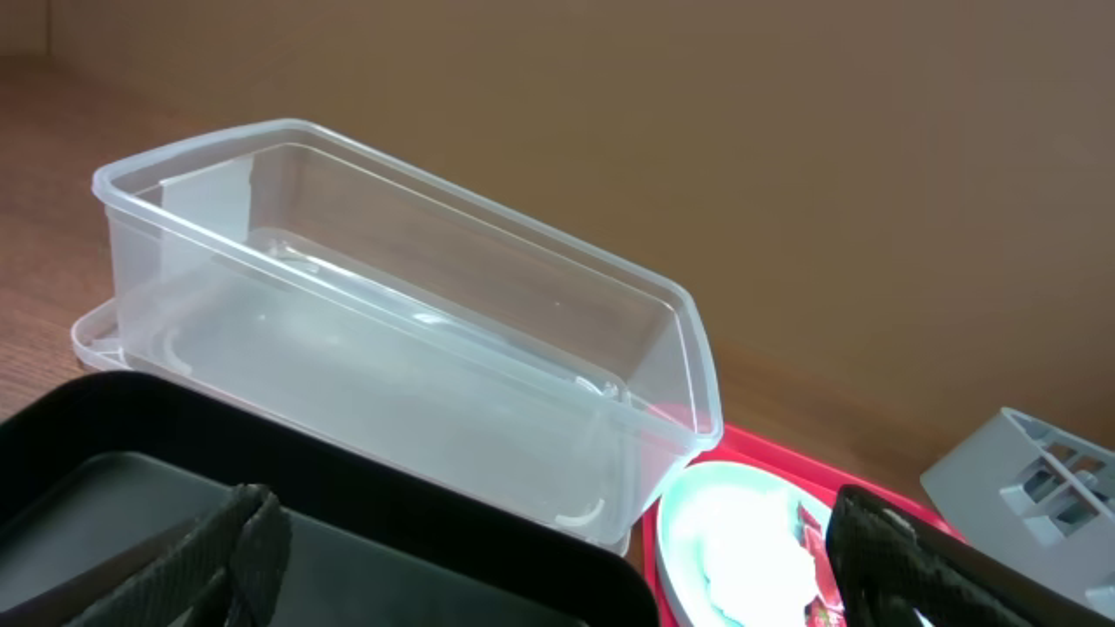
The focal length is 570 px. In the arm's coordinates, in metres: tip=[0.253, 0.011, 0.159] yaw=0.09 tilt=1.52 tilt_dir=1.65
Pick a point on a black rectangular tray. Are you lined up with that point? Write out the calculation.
Black rectangular tray: at (126, 453)
Where the gripper would land, going straight down: below the picture
Offset right in the picture ≈ -0.141 m
Offset up in the picture ≈ 0.123 m
Picture right, in the arm's axes = (cos(yaw), sin(yaw)) = (cos(0.09), sin(0.09)) = (0.996, 0.090)
Picture up, in the arm's axes = (-sin(yaw), cos(yaw)) = (-0.090, 0.996)
Move = offset right * picture right + offset up * picture up = -0.141 * (0.996, 0.090) + 0.123 * (-0.090, 0.996) = (-0.152, 0.110) m
New position = tip + move = (0.253, 0.011) + (-0.152, 0.110) = (0.101, 0.121) m
Length of the move = sqrt((-0.152)^2 + 0.110^2) = 0.188 m
Lined up (within 0.02 m)? 0.188 >= 0.02, so no
